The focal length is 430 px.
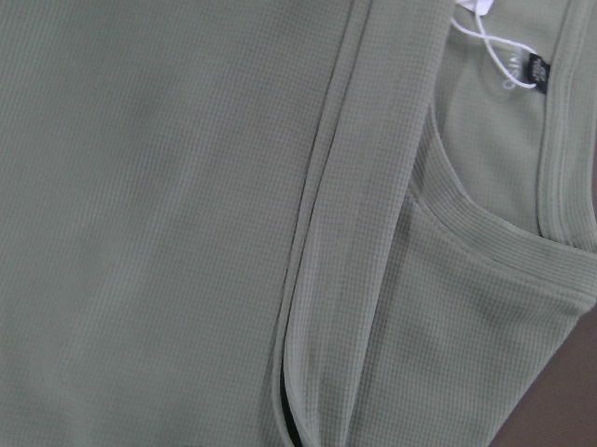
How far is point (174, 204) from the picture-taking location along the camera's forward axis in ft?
0.67

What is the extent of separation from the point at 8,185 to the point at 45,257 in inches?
1.53

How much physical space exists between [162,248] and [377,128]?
0.12 meters

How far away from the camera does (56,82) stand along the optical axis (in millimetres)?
206

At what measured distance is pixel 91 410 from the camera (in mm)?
198

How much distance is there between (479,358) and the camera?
0.661 ft

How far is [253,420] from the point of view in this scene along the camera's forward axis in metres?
0.20

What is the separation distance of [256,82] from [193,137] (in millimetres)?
40

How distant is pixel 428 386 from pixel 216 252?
0.382 feet

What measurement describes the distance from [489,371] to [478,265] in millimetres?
49

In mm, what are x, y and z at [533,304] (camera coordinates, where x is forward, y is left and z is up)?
(202, -109, -38)

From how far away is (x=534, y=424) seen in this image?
0.20 meters

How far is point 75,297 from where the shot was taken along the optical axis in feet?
0.66

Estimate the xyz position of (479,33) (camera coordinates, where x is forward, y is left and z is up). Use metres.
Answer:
(0.206, -0.086, 0.090)

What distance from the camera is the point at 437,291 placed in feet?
0.66

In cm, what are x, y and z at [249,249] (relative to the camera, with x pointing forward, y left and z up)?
(20.3, 2.4, -1.3)

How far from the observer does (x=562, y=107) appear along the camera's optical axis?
205 millimetres

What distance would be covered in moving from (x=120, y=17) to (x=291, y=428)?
21.1 cm
